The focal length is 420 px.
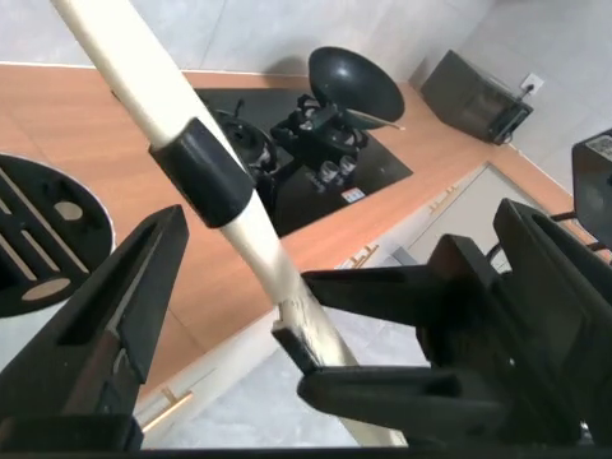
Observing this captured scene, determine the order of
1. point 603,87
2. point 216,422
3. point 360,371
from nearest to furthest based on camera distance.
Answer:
1. point 360,371
2. point 216,422
3. point 603,87

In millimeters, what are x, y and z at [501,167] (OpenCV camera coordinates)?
(856, -270, 1788)

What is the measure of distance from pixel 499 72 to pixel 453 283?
2.130 m

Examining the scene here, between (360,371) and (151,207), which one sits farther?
(151,207)

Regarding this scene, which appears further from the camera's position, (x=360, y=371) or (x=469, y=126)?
(x=469, y=126)

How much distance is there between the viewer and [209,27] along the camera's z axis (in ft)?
2.838

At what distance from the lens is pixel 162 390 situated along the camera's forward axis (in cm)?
48.3

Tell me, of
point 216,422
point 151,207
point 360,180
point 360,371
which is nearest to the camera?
point 360,371

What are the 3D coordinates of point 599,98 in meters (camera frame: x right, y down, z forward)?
(1.290, -0.574, 1.775)

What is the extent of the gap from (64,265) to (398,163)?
1112 mm

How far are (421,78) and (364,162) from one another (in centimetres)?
107.8

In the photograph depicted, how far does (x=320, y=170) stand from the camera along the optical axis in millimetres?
949

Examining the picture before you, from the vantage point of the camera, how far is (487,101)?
1.789 m

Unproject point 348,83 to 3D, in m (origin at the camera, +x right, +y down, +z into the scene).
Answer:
(0.119, -0.406, 1.150)

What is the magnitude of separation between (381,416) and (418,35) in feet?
5.779

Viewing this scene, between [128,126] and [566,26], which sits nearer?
[128,126]

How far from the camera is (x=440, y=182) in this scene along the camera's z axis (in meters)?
1.314

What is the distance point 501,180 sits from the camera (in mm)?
1773

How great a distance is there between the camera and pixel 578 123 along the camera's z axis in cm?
183.8

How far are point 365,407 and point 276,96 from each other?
40.59 inches

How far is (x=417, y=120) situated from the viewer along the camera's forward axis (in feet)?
5.423

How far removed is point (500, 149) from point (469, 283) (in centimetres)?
202.1

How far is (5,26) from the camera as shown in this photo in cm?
63.2
